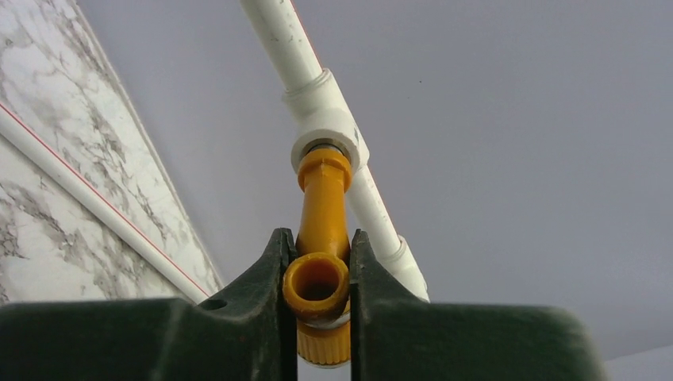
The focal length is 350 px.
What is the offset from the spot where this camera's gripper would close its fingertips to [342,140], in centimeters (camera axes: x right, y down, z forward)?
(0.7, -4.6, 2.9)

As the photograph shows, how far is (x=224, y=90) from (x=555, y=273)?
678mm

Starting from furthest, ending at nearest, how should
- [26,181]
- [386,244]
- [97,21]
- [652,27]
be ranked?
[97,21] > [652,27] > [26,181] > [386,244]

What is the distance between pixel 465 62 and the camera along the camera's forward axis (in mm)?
537

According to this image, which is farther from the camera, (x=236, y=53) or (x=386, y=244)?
(x=236, y=53)

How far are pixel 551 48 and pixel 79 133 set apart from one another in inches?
28.05

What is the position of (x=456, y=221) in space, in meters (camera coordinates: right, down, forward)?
(0.210, 0.052, 0.612)

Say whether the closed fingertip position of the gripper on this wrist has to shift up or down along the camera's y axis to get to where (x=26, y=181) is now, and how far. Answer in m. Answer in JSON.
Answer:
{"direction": "up", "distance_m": 0.032}

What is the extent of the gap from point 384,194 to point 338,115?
0.437 meters

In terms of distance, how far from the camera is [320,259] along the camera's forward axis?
10.4 cm

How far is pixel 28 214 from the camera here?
1.288 feet

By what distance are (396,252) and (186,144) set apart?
516 mm

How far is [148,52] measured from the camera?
23.98 inches

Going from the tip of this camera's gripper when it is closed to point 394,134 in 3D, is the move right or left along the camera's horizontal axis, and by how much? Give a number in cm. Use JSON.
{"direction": "right", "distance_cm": 10.0}

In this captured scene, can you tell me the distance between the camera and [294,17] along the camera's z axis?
180mm

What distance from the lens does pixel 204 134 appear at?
63.6 centimetres

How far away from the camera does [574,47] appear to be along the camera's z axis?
50.8cm

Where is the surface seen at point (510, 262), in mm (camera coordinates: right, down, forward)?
(311, 127, 619)

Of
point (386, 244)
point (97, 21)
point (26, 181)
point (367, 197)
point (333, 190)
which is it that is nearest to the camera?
point (333, 190)

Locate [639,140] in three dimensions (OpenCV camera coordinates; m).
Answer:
(0.470, -0.080, 0.531)

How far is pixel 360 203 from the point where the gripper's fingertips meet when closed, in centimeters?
9.9

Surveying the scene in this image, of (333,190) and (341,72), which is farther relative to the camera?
(341,72)

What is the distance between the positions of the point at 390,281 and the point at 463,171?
538 mm

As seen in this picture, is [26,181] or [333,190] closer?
[333,190]

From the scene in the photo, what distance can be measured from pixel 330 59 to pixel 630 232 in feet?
1.915

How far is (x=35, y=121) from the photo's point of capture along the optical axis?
441 mm

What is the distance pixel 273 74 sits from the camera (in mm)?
595
